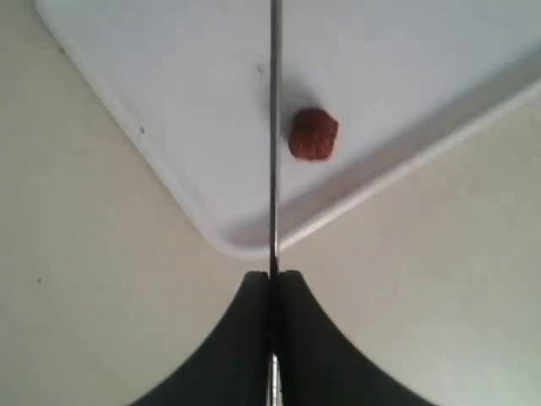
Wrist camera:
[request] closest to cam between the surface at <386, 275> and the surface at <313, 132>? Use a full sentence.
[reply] Between the surface at <386, 275> and the surface at <313, 132>, the one more in the foreground is the surface at <313, 132>.
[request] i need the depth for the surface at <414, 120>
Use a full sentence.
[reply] In this image, the depth of the surface at <414, 120> is roughly 23.0 centimeters.
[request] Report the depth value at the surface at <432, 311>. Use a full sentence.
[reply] From the viewpoint of this photo, the surface at <432, 311> is 25.4 centimeters away.
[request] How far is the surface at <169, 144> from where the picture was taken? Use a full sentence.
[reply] Looking through the camera, the surface at <169, 144> is about 22.0 centimeters away.
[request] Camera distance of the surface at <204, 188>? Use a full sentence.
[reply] The surface at <204, 188> lies at roughly 22.6 centimeters from the camera.
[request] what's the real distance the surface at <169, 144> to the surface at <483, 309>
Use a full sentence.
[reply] The distance separating the surface at <169, 144> and the surface at <483, 309> is roughly 21.1 centimeters.
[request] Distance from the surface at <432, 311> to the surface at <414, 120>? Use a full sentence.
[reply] The real-world distance between the surface at <414, 120> and the surface at <432, 311> is approximately 11.6 centimeters.
